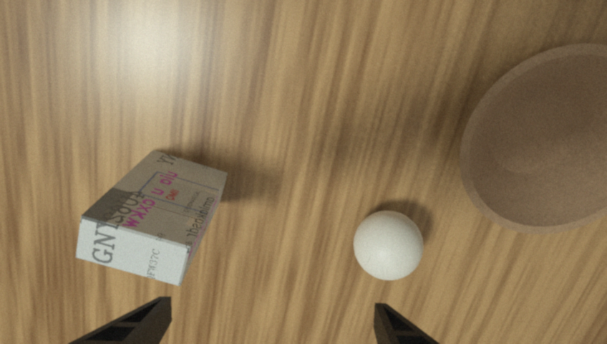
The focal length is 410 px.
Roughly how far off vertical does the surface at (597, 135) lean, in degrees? 41
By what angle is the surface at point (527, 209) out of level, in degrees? 53
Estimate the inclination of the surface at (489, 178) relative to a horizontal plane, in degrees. 50
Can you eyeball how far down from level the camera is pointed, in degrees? 67
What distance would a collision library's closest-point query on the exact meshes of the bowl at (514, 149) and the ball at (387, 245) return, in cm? 3
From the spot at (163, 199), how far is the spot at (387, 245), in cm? 11
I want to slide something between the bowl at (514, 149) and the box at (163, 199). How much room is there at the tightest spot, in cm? 11
